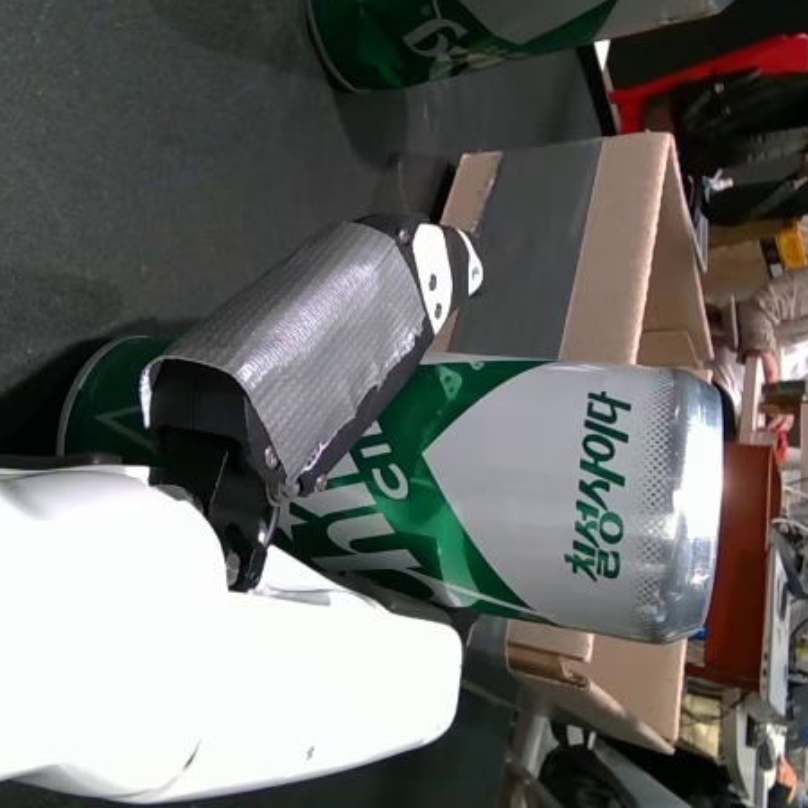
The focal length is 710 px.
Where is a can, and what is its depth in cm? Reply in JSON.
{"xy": [401, 17], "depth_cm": 22.8}
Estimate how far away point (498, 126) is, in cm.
37.9
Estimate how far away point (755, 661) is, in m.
1.11
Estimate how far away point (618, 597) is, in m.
0.12
